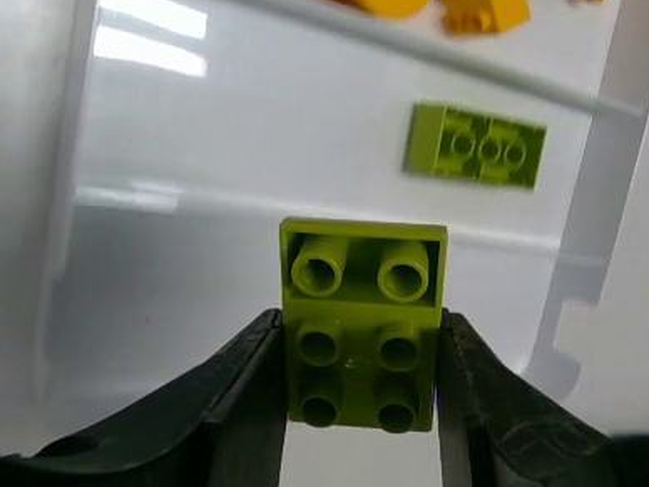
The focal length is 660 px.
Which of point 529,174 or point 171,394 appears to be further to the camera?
point 529,174

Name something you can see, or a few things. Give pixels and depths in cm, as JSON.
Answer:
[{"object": "lime brick", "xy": [363, 283], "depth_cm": 13.5}, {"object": "white tray", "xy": [199, 163], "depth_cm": 25.8}]

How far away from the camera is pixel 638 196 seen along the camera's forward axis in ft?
1.28

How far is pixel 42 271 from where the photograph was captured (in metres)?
0.24

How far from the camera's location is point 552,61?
0.33m

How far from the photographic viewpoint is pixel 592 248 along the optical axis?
0.34 m

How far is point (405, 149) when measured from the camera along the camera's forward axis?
11.78 inches

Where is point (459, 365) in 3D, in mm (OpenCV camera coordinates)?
(22, 20, 105)

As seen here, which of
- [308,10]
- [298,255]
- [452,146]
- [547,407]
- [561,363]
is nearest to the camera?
[547,407]

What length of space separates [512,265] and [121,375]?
0.20m

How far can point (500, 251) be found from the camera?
13.47 inches

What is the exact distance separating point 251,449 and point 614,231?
285 millimetres

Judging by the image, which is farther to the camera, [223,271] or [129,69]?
[223,271]

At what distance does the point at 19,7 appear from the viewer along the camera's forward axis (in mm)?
221

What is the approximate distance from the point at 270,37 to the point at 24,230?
114mm

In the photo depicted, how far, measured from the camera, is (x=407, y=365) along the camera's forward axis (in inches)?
5.18

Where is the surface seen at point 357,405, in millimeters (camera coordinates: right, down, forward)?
(7, 35, 141)

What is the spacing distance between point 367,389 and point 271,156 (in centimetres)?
15.0
